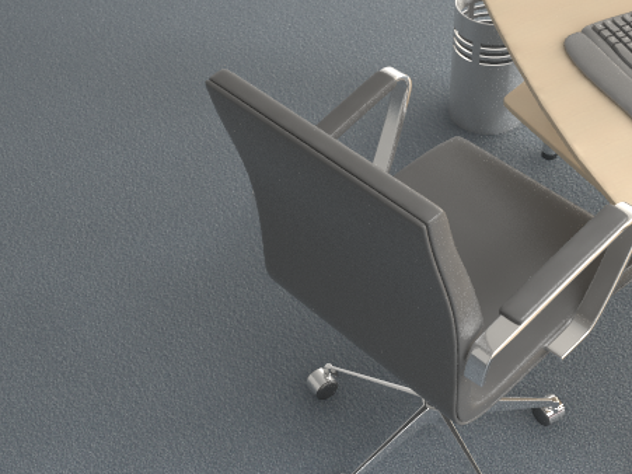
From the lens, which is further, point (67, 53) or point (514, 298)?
point (67, 53)

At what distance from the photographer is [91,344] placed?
2997 mm

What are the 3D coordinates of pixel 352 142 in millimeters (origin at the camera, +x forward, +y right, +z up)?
(3503, 99, 265)

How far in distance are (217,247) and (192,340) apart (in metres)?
0.32

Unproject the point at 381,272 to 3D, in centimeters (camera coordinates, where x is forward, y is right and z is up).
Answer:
(207, 11, -6)

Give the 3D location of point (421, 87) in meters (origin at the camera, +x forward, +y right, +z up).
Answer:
(3.67, 0.30, 0.43)

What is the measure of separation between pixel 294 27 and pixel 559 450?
1.69m

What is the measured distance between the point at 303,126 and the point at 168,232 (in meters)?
1.39

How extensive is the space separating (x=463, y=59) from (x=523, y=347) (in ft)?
4.14

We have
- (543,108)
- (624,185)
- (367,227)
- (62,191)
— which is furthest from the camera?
(62,191)

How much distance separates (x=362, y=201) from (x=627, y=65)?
34.2 inches

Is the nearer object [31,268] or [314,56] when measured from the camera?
[31,268]

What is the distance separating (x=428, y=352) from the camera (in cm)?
213

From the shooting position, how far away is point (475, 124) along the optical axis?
11.5ft

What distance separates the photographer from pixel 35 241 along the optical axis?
128 inches

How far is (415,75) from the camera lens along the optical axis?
371cm

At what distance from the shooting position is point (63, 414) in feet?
9.34

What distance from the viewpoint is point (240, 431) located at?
111 inches

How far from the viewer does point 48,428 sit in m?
2.82

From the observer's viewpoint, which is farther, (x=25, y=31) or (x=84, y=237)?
(x=25, y=31)

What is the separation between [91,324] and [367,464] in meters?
0.81

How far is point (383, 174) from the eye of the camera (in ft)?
6.07

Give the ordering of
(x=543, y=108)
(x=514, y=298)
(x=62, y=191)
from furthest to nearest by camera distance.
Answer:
(x=62, y=191) → (x=543, y=108) → (x=514, y=298)
